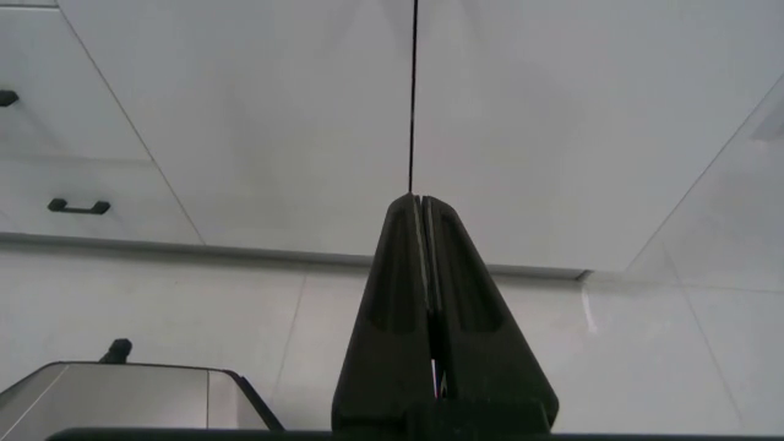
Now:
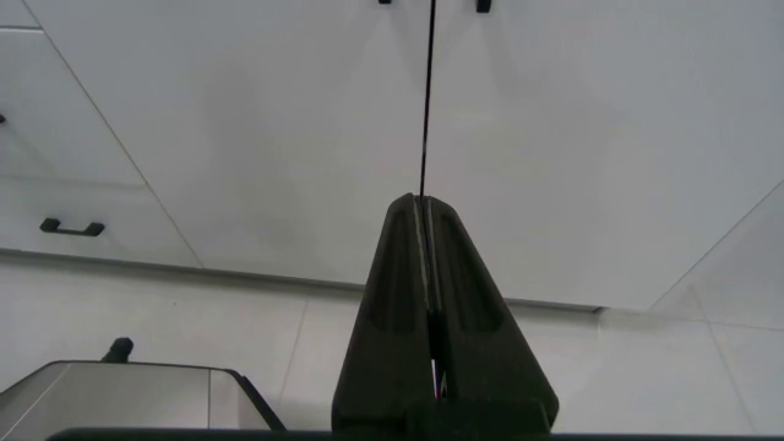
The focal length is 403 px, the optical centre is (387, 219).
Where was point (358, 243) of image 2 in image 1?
[352, 214]
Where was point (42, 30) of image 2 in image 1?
[58, 8]
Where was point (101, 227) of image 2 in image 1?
[106, 205]
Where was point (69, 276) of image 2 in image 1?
[73, 259]
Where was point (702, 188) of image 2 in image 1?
[666, 148]
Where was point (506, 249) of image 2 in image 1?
[491, 216]
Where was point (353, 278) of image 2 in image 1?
[349, 250]
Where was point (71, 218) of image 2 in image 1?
[77, 197]
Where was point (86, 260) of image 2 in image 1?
[89, 244]
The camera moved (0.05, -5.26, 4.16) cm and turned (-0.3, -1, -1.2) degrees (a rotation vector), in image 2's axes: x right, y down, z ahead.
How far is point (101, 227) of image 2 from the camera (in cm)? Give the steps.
Same point in image 1: (106, 205)
Lens distortion: small
Corrected for the turn = (106, 205) rotated by (0.3, 1, 1.2) degrees = (117, 197)
Disparity in y = 197 − 227 = -30 px
Pixels from centre = 197 − 219 = -22 px
Depth = (focal length × move down − pixels from centre × move ahead) / disparity = (403 × (-5.26) − (-22) × 4.16) / (-30) = (-2119.78 − (-91.52)) / (-30) = -2028.26 / (-30) = 67.6 cm
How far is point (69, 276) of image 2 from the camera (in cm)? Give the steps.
Same point in image 1: (73, 259)
Lens distortion: small
Corrected for the turn = (73, 259) rotated by (0.3, 1, 1.2) degrees = (84, 250)
Disparity in y = 250 − 276 = -26 px
Pixels from centre = 250 − 219 = 31 px
Depth = (focal length × move down − pixels from centre × move ahead) / disparity = (403 × (-5.26) − 31 × 4.16) / (-26) = (-2119.78 − 128.96) / (-26) = -2248.74 / (-26) = 86.5 cm
